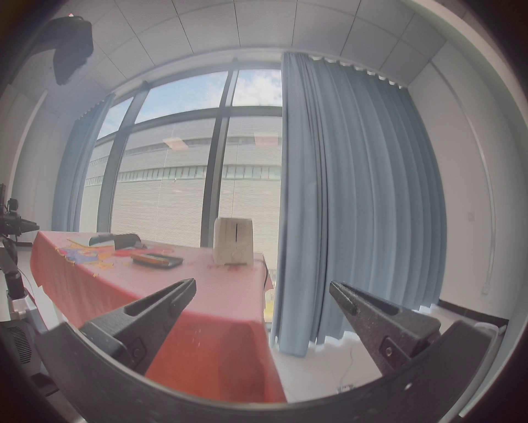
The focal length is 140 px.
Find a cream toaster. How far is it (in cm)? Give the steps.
Position in the image: (233, 241)
Opposite edges: (214, 241), (253, 241)
Span in pixels = 253 - 214 = 39 px
Real span ≈ 13.5 cm
Distance from the camera = focal length · real span / span in pixels = 140 · 13.5 / 39 = 48.5 cm
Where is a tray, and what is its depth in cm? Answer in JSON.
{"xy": [173, 262], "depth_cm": 37.8}
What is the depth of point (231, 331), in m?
0.167
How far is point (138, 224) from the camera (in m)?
1.181
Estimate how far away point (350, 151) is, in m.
0.949
